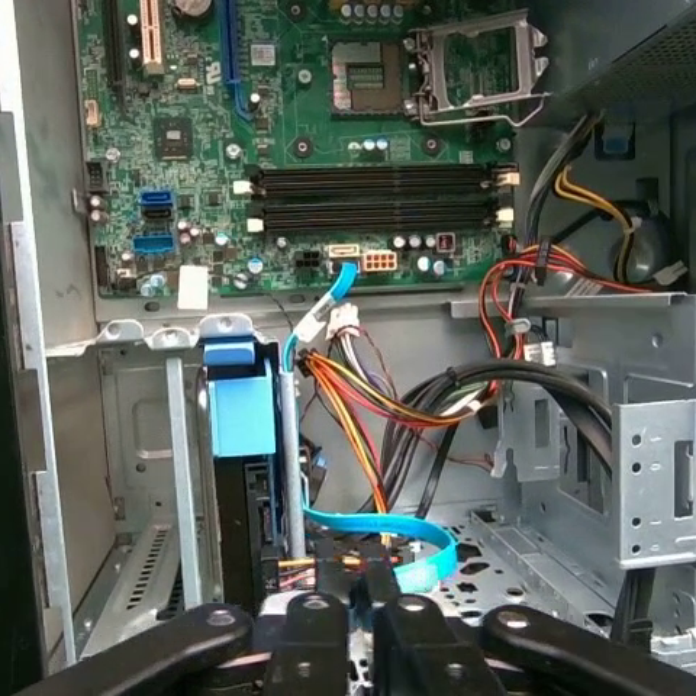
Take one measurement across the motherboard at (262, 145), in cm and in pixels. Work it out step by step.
True span ≈ 24.3 cm
Edge pixels: (87, 149), (512, 140)
Span in pixels = √((512 - 87)² + (149 - 140)²) = 425 px
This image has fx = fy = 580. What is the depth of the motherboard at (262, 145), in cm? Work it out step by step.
Depth = focal length × true span / span in pixels = 580 × 24.3 / 425 = 33.2 cm
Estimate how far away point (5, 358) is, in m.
0.168
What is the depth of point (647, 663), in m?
0.091
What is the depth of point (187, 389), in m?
0.201
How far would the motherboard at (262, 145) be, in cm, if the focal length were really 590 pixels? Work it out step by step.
Depth = focal length × true span / span in pixels = 590 × 24.3 / 425 = 33.7 cm
